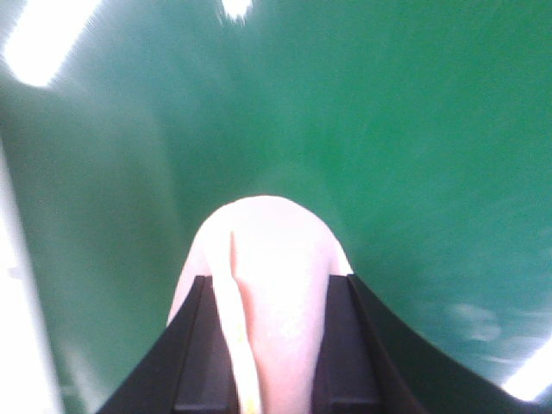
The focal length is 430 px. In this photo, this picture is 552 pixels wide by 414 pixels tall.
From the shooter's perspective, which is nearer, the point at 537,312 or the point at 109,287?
the point at 537,312

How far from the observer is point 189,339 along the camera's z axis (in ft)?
0.289

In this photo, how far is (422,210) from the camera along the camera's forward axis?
0.719ft

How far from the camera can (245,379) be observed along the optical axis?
8.7cm

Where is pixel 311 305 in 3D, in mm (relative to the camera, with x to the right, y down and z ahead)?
(9, 27, 102)

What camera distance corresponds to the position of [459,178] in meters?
0.216

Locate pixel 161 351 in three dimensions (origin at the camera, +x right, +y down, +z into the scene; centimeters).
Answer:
(-2.2, 3.1, 8.4)

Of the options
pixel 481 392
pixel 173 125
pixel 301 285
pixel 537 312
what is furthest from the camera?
pixel 173 125

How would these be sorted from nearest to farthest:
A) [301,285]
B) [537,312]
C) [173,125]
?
[301,285] < [537,312] < [173,125]

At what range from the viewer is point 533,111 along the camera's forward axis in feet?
0.682

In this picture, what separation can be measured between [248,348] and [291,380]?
0.011m

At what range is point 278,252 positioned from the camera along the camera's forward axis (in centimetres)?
11.0

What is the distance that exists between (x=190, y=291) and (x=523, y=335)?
0.174 meters

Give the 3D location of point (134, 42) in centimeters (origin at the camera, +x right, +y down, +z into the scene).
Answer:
(-9.0, -9.6, 27.4)

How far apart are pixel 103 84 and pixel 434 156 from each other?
20.9 centimetres

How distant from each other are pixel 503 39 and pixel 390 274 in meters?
0.130

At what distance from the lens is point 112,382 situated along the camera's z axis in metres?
0.257

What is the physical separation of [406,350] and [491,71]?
17.8 cm

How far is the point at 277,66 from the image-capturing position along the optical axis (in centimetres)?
24.6

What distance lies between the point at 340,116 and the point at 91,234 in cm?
17.1

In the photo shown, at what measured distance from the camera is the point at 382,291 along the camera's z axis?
0.221 meters

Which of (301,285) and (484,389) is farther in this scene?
(301,285)
